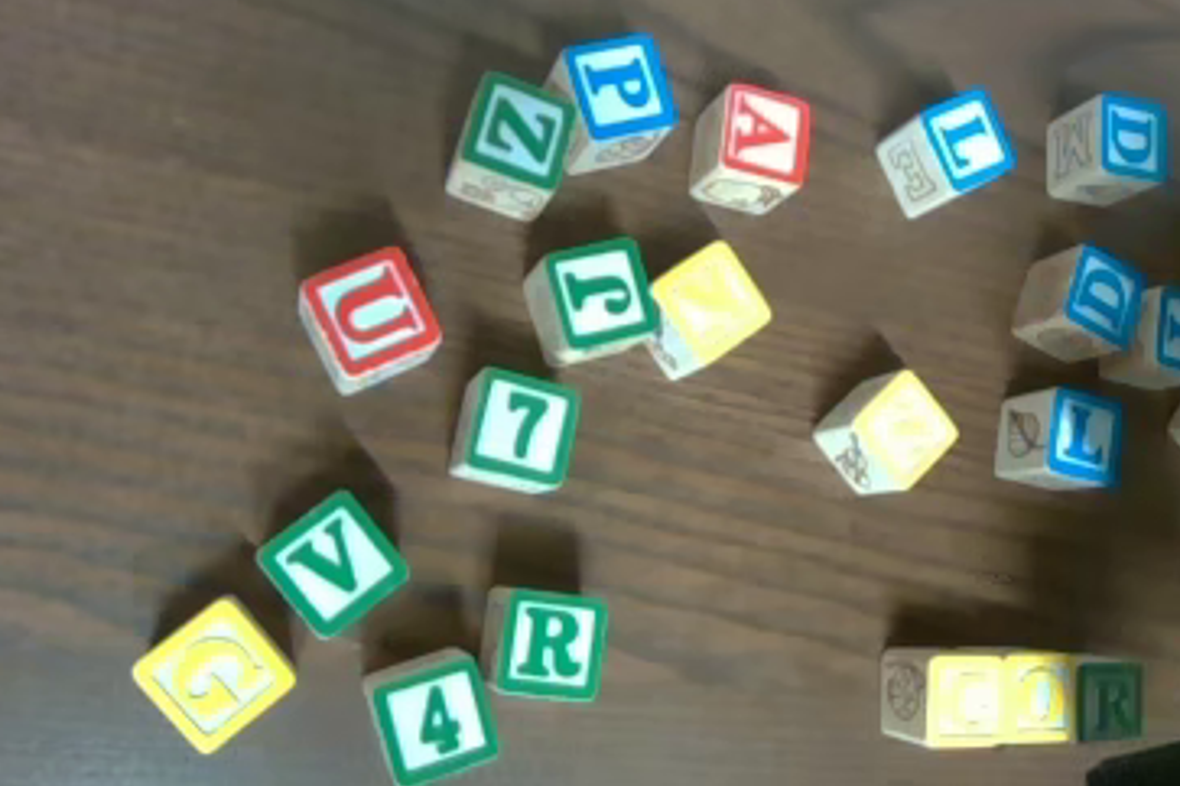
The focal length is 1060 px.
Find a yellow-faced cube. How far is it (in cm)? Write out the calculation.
Location: (713, 310)
Endpoints: (651, 341), (750, 278)
Span in the image = √((750 - 651)² + (341 - 278)²) = 117 px
Real span ≈ 3.7 cm
Depth = focal length × real span / span in the image = 1060 × 3.7 / 117 = 33.5 cm
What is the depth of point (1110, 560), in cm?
41.3
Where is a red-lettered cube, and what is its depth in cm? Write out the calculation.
Location: (368, 316)
Endpoints: (342, 263), (394, 375)
Span in the image = √((394 - 342)² + (375 - 263)²) = 123 px
Real span ≈ 3.4 cm
Depth = focal length × real span / span in the image = 1060 × 3.4 / 123 = 29.3 cm
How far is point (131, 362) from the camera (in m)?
0.30
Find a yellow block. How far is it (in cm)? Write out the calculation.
Location: (216, 673)
Endpoints: (167, 714), (262, 636)
Span in the image = √((262 - 167)² + (714 - 636)²) = 123 px
Real span ≈ 3.0 cm
Depth = focal length × real span / span in the image = 1060 × 3.0 / 123 = 25.9 cm
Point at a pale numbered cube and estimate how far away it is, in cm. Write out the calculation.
Location: (947, 154)
Endpoints: (887, 180), (1001, 124)
Span in the image = √((1001 - 887)² + (180 - 124)²) = 127 px
Real span ≈ 4.3 cm
Depth = focal length × real span / span in the image = 1060 × 4.3 / 127 = 35.9 cm
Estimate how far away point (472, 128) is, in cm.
30.9
